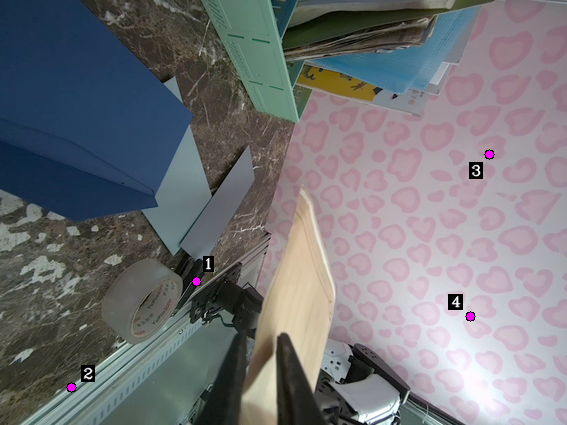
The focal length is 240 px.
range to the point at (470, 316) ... 71.9 cm
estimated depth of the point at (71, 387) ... 28.1 cm
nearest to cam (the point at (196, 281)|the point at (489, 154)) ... the point at (196, 281)
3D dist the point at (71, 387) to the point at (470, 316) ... 91.0 cm
